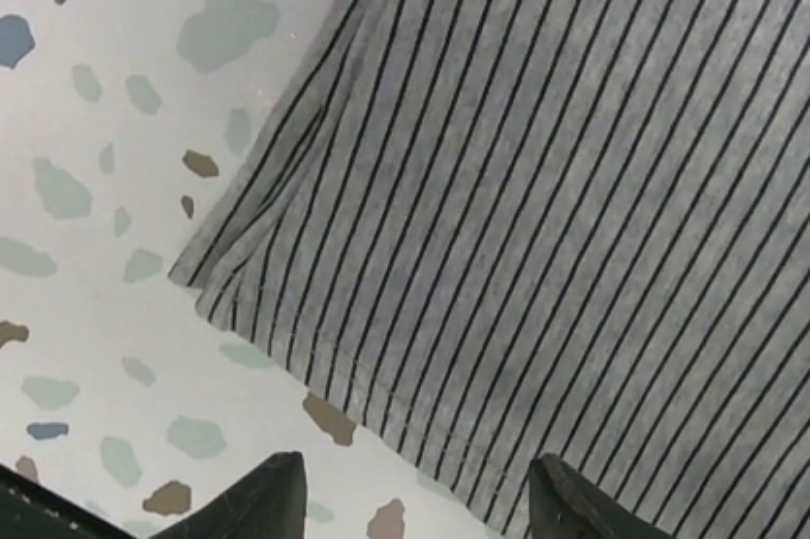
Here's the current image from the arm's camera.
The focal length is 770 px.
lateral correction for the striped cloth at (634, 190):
right
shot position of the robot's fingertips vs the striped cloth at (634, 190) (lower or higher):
lower
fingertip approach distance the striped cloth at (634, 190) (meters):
0.07
